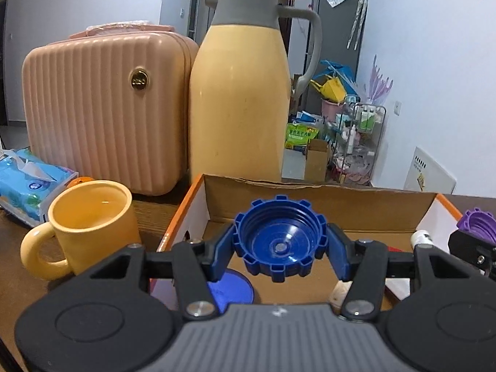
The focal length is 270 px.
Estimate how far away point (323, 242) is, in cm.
13.5
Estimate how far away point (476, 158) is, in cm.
86.3
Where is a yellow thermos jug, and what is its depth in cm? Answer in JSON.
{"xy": [243, 83], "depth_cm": 30.6}
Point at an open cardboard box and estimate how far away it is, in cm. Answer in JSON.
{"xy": [319, 200], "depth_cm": 33.8}
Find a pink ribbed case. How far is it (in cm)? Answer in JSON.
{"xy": [104, 109], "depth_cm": 30.2}
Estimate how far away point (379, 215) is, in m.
0.349
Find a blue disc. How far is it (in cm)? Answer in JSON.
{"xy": [232, 291], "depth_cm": 23.0}
